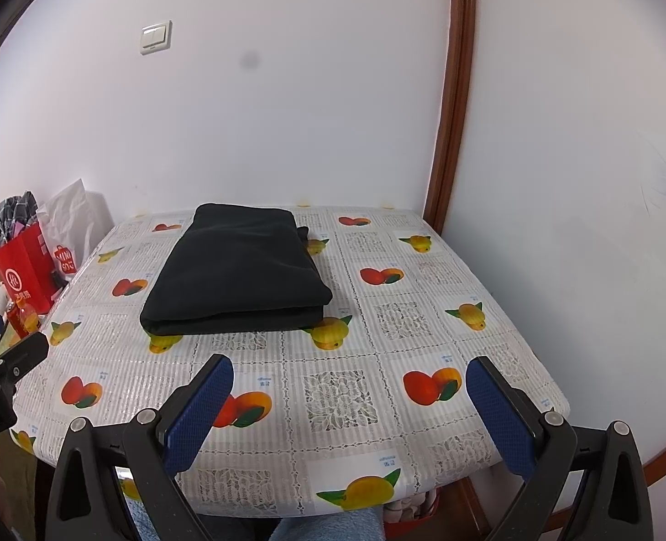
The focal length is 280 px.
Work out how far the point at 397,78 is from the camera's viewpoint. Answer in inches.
23.5 in
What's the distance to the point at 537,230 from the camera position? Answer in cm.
43.7 cm
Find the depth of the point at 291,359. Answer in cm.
34.5 cm
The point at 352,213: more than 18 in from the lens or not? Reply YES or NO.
YES
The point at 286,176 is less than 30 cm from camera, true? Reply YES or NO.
NO
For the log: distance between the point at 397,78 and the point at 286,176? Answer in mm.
399 mm
